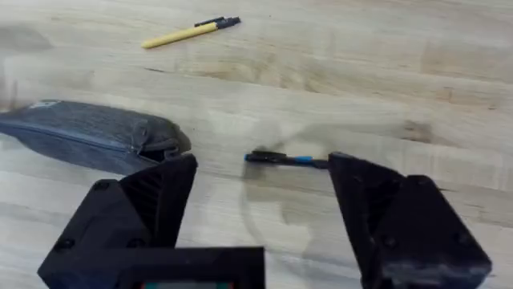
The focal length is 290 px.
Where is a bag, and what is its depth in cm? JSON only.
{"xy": [116, 140], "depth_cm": 33.1}
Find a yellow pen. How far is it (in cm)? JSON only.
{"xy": [207, 26], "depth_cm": 40.5}
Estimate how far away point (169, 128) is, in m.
0.39
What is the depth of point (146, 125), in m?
0.36
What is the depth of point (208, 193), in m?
0.41
